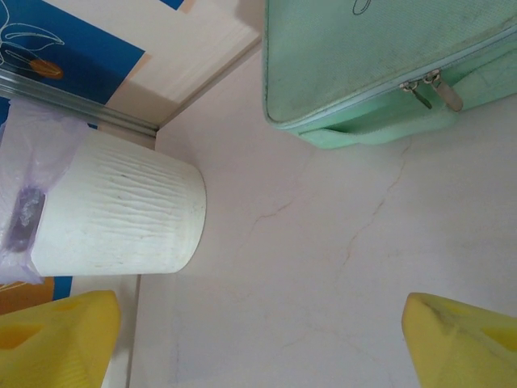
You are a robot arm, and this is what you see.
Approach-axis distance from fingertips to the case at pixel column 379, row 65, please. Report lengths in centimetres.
About 19.6 cm
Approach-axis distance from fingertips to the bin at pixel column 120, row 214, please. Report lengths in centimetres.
About 32.4 cm
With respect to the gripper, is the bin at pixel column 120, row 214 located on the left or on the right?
Left
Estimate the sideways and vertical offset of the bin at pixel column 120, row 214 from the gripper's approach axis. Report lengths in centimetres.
20.1 cm left, then 16.0 cm down
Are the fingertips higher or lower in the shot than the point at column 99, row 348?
Higher
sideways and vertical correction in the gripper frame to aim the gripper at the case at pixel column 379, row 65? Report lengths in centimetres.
9.2 cm right, then 5.2 cm up
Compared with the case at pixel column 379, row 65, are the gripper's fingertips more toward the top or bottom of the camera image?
Bottom
